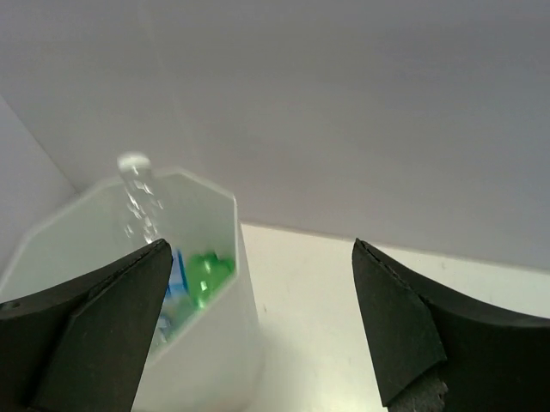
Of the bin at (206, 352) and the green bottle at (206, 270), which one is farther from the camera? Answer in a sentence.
Depth comparison of the green bottle at (206, 270) and the bin at (206, 352): the farther is the green bottle.
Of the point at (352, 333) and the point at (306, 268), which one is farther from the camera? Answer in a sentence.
Depth comparison of the point at (306, 268) and the point at (352, 333): the farther is the point at (306, 268).
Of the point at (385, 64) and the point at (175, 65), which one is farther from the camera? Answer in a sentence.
Depth comparison of the point at (175, 65) and the point at (385, 64): the farther is the point at (175, 65).
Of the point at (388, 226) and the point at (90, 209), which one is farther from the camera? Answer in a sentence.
Depth comparison of the point at (90, 209) and the point at (388, 226): the farther is the point at (388, 226).
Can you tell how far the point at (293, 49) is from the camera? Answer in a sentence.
In camera coordinates, the point at (293, 49) has a depth of 0.402 meters.
